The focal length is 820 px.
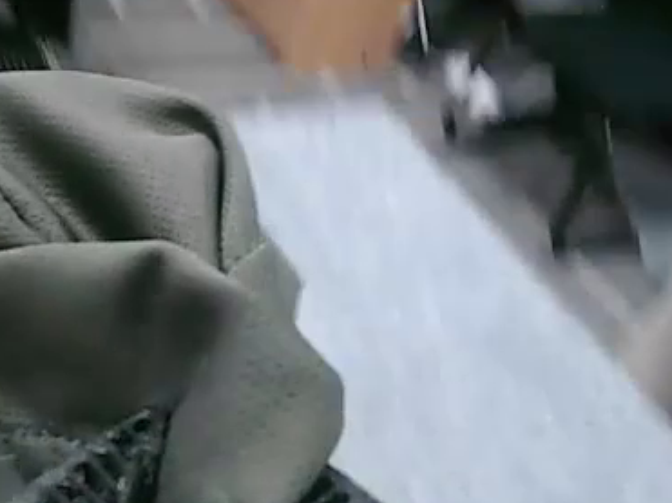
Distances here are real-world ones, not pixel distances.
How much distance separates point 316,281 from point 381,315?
0.04 meters

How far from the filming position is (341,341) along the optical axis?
46.9cm

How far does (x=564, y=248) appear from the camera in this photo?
1603 millimetres

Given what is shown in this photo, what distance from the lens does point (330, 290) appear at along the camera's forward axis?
19.48 inches

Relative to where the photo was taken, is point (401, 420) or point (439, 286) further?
point (439, 286)

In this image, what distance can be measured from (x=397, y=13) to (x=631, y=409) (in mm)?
1654

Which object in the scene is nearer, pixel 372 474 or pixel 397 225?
pixel 372 474

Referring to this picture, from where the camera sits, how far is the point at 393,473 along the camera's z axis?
415 mm

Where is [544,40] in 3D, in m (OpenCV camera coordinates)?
(0.370, -0.378, 1.543)

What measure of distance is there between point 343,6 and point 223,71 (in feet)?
1.02

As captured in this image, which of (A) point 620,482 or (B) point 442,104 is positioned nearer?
(A) point 620,482

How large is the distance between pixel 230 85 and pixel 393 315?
146.4 centimetres

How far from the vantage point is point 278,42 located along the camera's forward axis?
204.0 centimetres

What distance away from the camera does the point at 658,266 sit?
163.0 centimetres

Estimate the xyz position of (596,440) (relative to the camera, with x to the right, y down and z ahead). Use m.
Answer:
(0.139, 0.102, 0.456)

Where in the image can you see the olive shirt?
[95,277]

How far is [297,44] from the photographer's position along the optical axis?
1.94 meters

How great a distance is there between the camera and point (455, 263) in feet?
1.75
